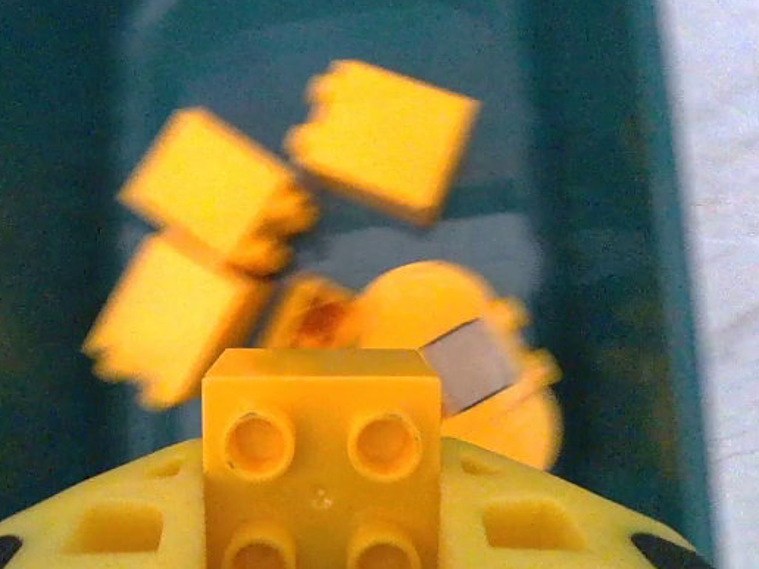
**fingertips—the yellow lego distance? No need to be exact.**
3 centimeters

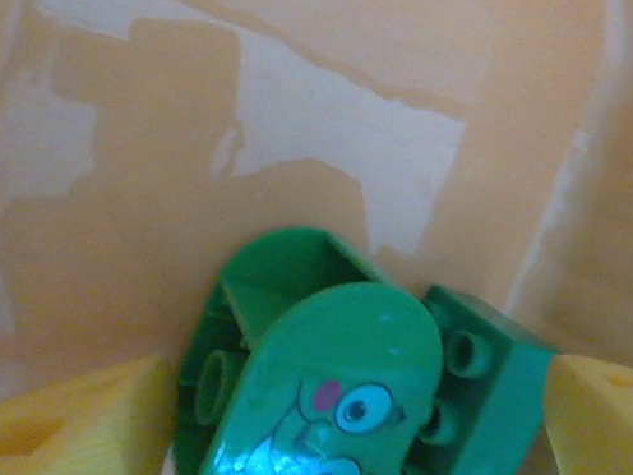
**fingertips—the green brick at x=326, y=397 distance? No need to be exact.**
1 centimeter

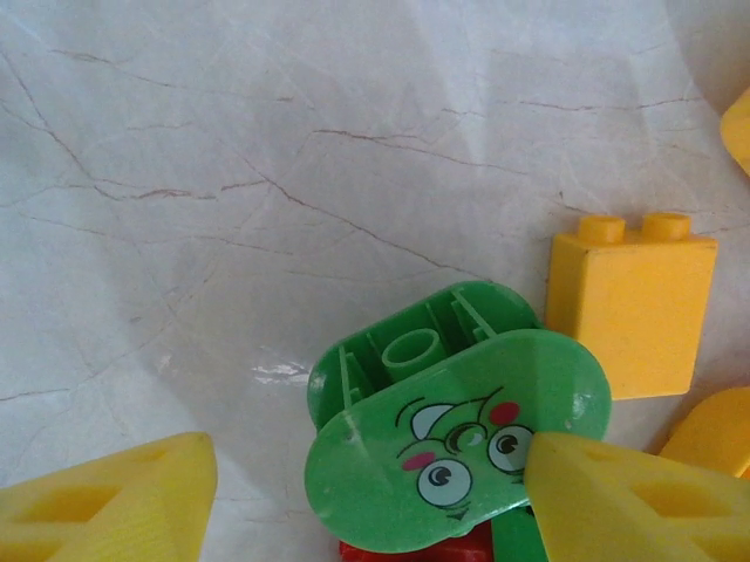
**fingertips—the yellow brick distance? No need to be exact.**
7 centimeters

